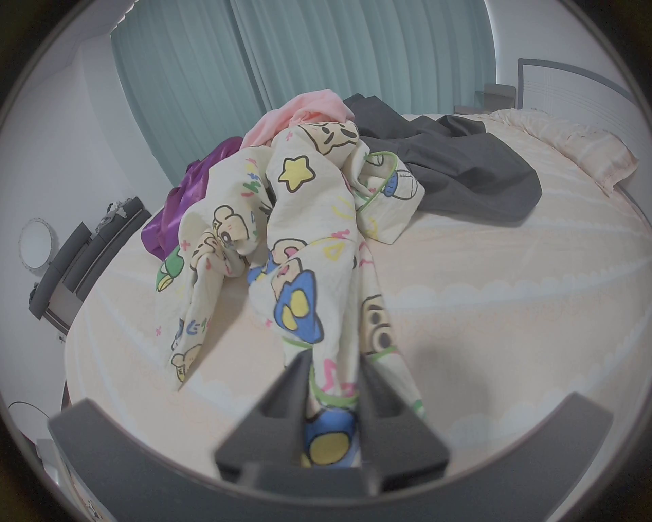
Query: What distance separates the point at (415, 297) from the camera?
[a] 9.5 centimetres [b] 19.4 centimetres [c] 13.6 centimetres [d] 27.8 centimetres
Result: a
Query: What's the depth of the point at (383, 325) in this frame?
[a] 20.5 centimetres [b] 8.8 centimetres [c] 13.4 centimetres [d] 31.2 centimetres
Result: b
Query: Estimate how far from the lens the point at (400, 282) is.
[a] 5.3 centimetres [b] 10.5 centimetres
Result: b
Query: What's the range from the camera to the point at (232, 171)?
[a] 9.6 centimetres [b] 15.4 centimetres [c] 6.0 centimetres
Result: a
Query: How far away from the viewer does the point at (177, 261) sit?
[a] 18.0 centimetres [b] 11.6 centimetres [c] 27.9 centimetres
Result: b
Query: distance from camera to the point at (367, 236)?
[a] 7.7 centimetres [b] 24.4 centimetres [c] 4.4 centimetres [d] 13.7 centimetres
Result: d
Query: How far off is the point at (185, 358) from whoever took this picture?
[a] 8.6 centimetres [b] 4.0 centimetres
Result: a
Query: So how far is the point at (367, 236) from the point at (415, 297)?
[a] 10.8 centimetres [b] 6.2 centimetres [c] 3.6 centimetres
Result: b
